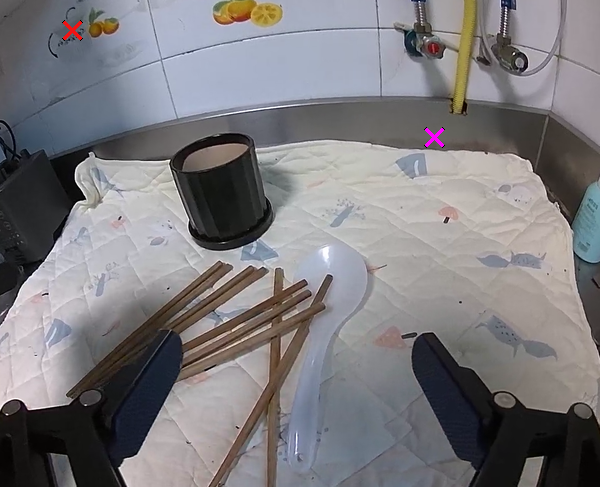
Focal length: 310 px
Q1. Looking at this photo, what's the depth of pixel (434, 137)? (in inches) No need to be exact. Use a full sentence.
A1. The z-distance from the camera to pixel (434, 137) is 17in.

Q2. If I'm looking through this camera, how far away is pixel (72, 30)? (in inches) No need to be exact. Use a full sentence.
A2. The z-distance from the camera to pixel (72, 30) is 13in.

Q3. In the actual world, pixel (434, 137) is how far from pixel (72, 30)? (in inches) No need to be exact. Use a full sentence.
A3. The distance from pixel (434, 137) to pixel (72, 30) is 25in.

